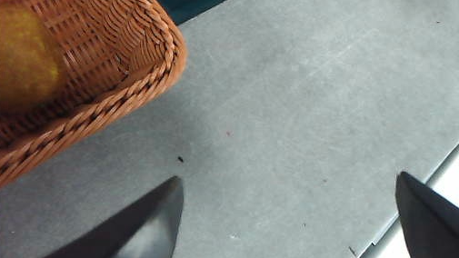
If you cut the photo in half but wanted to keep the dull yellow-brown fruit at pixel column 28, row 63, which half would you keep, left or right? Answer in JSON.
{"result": "left"}
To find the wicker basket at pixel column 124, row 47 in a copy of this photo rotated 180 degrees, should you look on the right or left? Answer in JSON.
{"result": "right"}
